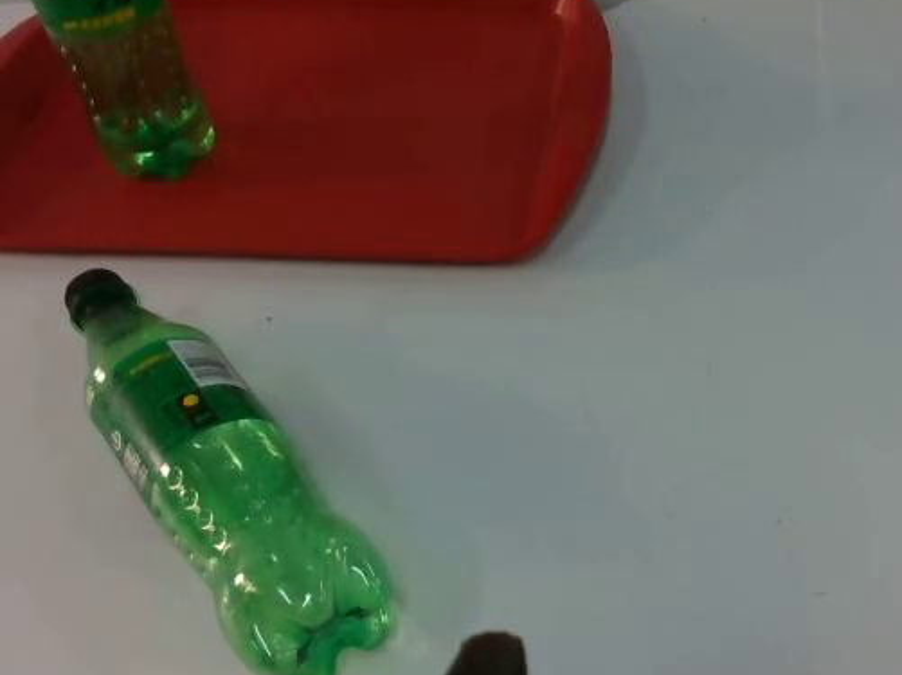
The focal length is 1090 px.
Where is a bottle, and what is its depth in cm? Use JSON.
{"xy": [297, 582], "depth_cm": 40.3}
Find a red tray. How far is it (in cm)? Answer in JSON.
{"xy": [402, 123], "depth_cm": 65.3}
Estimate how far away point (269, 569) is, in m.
0.406
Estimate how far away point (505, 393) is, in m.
0.516
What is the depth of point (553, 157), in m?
0.614
